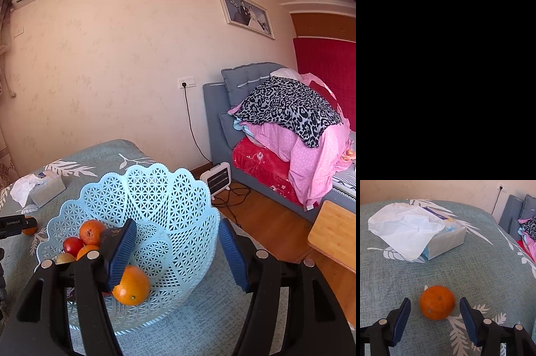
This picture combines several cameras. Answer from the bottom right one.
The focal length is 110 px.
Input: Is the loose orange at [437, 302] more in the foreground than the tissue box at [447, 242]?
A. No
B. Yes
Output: B. Yes
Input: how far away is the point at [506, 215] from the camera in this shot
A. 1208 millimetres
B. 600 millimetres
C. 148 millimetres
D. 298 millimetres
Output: A. 1208 millimetres
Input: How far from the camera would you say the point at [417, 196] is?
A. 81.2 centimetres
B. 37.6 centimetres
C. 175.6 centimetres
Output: A. 81.2 centimetres
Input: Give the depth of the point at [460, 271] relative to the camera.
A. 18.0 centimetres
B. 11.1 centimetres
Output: A. 18.0 centimetres
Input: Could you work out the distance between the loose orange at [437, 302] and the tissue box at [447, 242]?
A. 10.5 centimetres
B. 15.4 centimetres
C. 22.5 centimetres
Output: A. 10.5 centimetres
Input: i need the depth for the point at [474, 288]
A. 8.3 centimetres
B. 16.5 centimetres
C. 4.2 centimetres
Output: B. 16.5 centimetres
